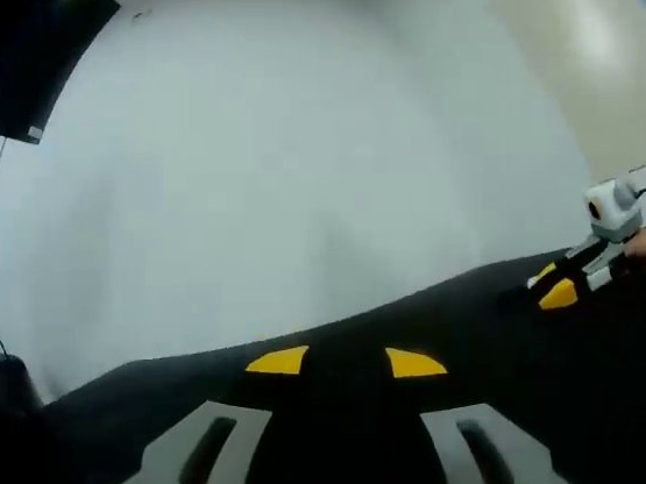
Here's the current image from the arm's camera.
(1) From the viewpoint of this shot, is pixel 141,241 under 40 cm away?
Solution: nope
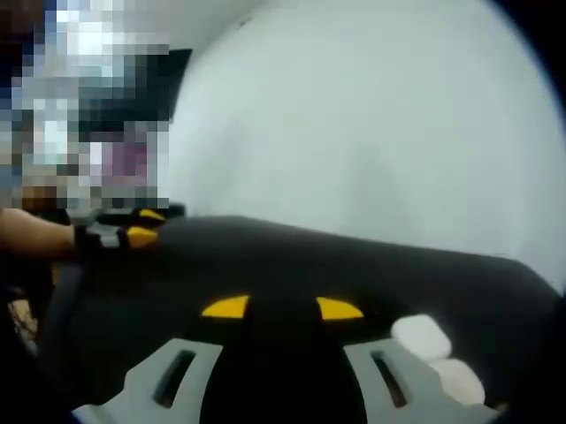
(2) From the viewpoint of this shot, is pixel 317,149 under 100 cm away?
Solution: yep
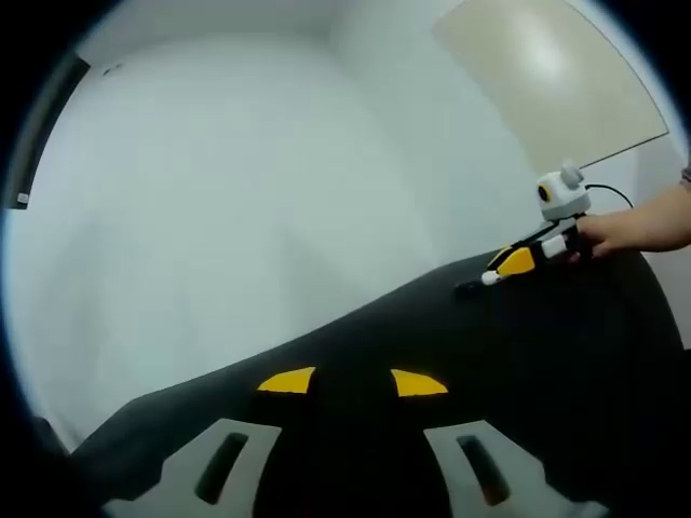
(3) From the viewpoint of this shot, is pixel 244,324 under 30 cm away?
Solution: nope
